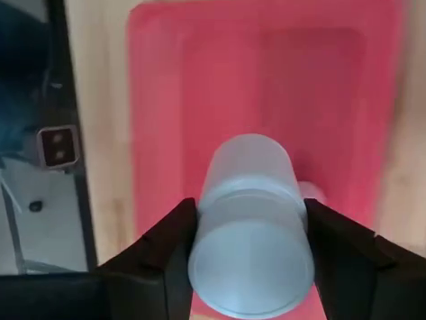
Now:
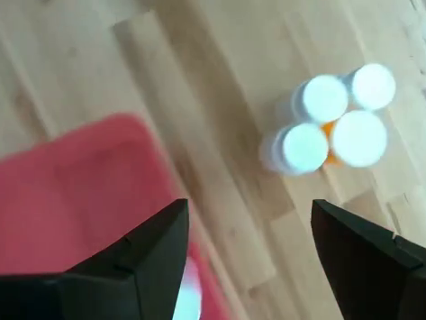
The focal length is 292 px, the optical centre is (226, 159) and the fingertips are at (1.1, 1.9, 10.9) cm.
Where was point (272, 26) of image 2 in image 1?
out of view
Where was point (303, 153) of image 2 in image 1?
out of view
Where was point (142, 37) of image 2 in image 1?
out of view
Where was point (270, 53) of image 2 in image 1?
out of view
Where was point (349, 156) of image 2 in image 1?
out of view
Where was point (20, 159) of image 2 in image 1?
[237, 6]
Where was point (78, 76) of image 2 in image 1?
out of view
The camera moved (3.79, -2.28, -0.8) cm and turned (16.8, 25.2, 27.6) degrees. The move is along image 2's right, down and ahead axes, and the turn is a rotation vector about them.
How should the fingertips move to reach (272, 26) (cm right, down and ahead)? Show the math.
In image 1: out of view, so can't triangulate
Estimated depth ≈ 28.8 cm
Right of the camera = (x − centre x) × depth / focal length = (272 − 226) × 28.8 / 292 = 4.5 cm
Down from the camera = (y − centre y) × depth / focal length = (26 − 159) × 28.8 / 292 = -13.1 cm
From the fingertips = (right, down, depth) − fingertips = (4.5, -13.1, 28.8) − (1.1, 1.9, 10.9) = (3.4, -15.0, 17.9) cm
Between the fingers? no
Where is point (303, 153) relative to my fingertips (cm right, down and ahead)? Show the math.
In image 1: out of view, so can't triangulate
Estimated depth ≈ 21.5 cm
Right of the camera = (x − centre x) × depth / focal length = (303 − 226) × 21.5 / 292 = 5.7 cm
Down from the camera = (y − centre y) × depth / focal length = (153 − 159) × 21.5 / 292 = -0.4 cm
From the fingertips = (right, down, depth) − fingertips = (5.7, -0.4, 21.5) − (1.1, 1.9, 10.9) = (4.6, -2.3, 10.6) cm
Between the fingers? no
